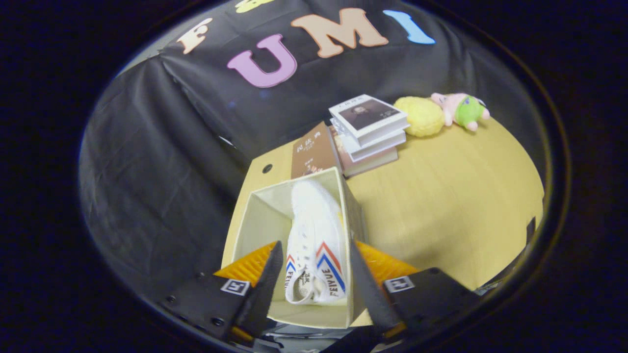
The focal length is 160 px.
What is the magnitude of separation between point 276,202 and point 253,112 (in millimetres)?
673

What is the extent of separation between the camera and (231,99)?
64.8 centimetres

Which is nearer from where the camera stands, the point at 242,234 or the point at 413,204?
the point at 242,234

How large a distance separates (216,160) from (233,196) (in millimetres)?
253

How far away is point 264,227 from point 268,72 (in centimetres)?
76.6

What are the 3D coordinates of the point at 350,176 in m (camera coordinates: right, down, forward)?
(0.091, -0.020, 0.441)

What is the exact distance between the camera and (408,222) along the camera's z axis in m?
0.29

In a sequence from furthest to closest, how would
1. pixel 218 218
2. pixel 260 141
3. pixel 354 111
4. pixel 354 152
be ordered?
pixel 260 141 → pixel 218 218 → pixel 354 111 → pixel 354 152

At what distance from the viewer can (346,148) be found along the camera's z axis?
420 millimetres

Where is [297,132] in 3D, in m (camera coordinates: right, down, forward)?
(-0.112, -0.320, 0.839)

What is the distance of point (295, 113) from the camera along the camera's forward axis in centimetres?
75.6

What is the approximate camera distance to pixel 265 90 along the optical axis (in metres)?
0.64

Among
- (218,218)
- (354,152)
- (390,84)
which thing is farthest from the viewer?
(218,218)

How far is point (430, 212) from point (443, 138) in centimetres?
29.2

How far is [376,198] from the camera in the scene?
14.36 inches

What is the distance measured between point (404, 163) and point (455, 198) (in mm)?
179

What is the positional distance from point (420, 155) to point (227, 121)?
0.92 metres

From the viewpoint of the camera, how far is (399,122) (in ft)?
1.16

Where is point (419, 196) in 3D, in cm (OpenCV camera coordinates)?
(23.2, 3.5, 31.6)

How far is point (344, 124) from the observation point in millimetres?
437

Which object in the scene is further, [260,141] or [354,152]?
[260,141]

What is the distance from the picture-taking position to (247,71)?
0.54 metres

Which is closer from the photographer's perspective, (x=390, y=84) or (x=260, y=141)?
(x=390, y=84)
